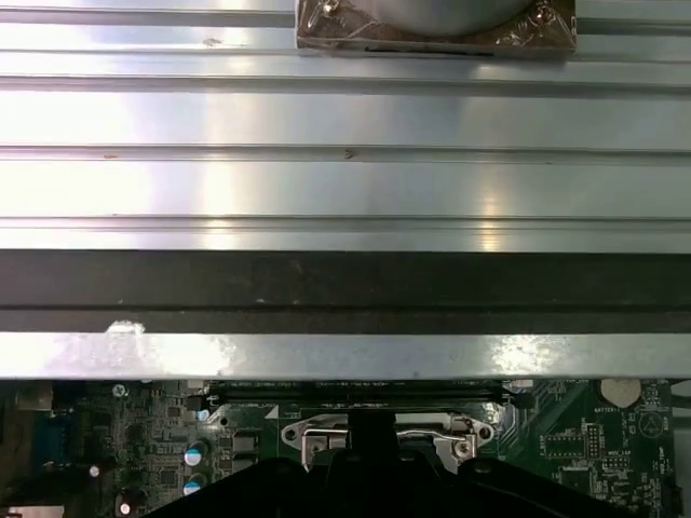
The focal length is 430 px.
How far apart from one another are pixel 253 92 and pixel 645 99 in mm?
227

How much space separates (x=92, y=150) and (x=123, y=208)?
0.037 metres

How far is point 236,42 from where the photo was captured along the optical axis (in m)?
0.242

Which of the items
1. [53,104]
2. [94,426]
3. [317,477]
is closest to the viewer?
[317,477]

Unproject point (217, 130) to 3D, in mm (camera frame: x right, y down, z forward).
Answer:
(-70, -75, 239)

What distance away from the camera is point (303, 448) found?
19.8 cm

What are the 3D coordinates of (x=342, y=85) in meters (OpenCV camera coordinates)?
(0.000, -0.101, 0.243)

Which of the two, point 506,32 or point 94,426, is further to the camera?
point 506,32

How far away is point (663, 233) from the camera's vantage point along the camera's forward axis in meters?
0.246

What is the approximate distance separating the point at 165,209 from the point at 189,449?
127mm

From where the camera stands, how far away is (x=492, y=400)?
203 millimetres

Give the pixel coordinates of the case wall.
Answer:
(346, 285)

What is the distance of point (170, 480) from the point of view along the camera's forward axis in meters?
0.200

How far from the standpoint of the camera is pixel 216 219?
241 mm

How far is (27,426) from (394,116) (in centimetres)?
23.5

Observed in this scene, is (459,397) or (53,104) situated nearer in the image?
(459,397)

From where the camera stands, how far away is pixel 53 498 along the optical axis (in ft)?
0.580

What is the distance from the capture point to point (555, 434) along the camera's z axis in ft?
0.684
